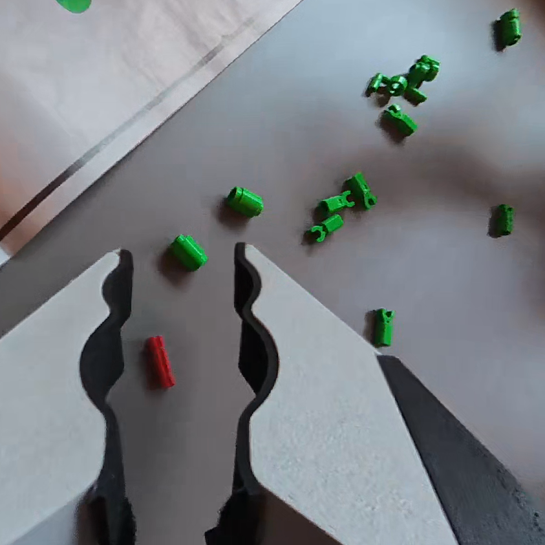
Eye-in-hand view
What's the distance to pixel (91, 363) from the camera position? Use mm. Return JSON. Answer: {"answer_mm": 91}
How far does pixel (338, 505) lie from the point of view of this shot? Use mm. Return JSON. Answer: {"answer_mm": 70}
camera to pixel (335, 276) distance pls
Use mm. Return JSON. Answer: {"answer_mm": 199}
